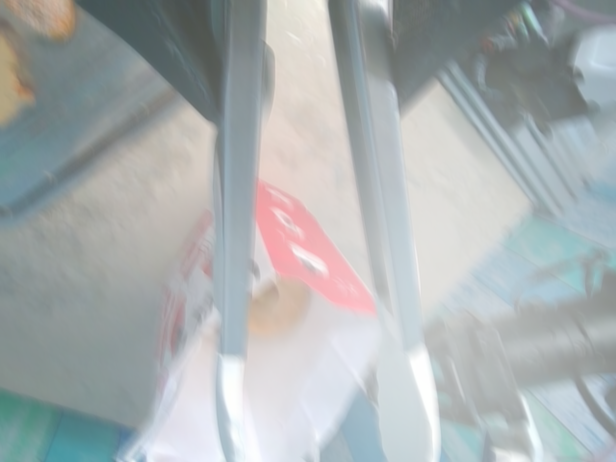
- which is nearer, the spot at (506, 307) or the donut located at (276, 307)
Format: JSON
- {"result": "donut located at (276, 307)"}
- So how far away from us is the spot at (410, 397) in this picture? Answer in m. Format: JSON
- {"result_m": 0.116}
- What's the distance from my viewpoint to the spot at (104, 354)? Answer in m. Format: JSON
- {"result_m": 0.535}
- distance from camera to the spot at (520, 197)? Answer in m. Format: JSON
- {"result_m": 0.636}
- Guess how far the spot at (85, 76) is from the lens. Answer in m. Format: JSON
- {"result_m": 0.391}
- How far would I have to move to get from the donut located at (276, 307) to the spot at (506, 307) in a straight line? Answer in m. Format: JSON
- {"result_m": 0.445}
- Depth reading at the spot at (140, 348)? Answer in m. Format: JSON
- {"result_m": 0.547}
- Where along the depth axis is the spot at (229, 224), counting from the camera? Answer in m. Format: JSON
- {"result_m": 0.088}
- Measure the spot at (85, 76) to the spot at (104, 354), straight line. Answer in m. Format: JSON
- {"result_m": 0.371}
